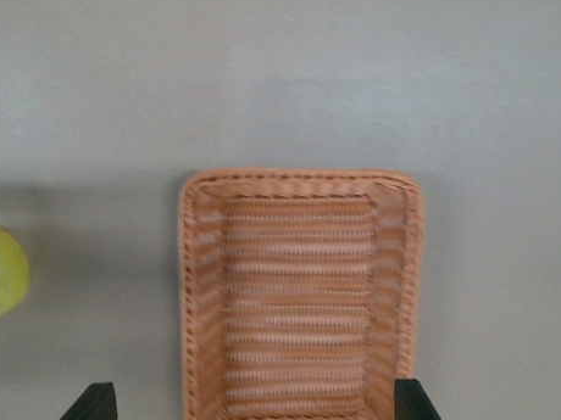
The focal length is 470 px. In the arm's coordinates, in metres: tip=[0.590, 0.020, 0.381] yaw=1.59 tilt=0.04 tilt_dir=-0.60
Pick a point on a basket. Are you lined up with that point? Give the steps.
Basket: pixel (187, 325)
Spot straight below the gripper: (282, 219)
Gap right in the picture ≈ -0.103 m
Gap up in the picture ≈ -0.106 m
Picture right, in the arm's axes = (cos(yaw), sin(yaw)) = (cos(1.59), sin(1.59)) = (-0.019, 1.000)
Picture up, in the arm's axes = (-sin(yaw), cos(yaw)) = (-1.000, -0.019)
Move = gap right · picture right + gap up · picture up = -0.103 · (-0.019, 1.000) + (-0.106) · (-1.000, -0.019) = (0.108, -0.101) m
Target = tip + move = (0.590, 0.020) + (0.108, -0.101) = (0.698, -0.081) m
Length of the move = √(0.108² + (-0.101)²) = 0.148 m
Lined up (within 0.02 m)? 0.148 ≥ 0.02, so no
